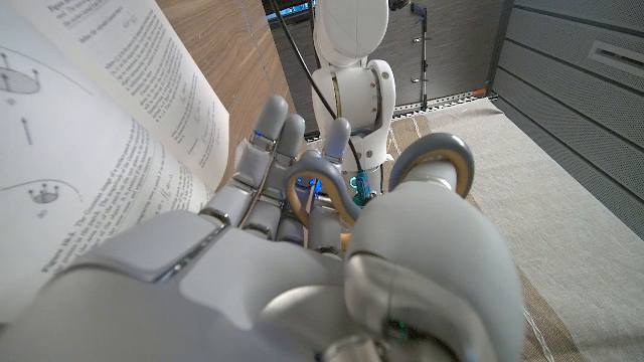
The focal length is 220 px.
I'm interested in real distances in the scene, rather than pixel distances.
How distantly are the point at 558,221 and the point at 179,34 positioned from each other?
2.959 feet

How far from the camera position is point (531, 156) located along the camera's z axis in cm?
74.9

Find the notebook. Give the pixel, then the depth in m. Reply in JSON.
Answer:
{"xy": [91, 111], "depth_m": 0.129}

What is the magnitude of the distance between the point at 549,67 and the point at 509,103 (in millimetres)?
402

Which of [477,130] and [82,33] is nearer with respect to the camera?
[82,33]

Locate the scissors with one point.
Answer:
[463, 165]

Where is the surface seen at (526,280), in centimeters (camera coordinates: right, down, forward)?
(47.1, 19.8, 52.5)

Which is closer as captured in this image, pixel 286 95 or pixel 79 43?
pixel 79 43

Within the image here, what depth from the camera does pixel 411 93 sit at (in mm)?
2121

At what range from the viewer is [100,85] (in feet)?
0.51

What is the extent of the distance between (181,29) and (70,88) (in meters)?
0.23

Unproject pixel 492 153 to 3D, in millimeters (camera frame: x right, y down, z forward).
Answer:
(595, -117, 800)

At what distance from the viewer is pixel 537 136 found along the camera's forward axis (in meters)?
1.65

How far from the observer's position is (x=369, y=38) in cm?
20.4

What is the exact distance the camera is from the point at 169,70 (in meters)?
0.23

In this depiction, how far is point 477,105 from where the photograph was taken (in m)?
1.01

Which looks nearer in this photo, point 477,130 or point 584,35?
point 477,130

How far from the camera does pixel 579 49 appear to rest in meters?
1.29

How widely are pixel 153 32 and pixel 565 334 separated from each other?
0.80 metres
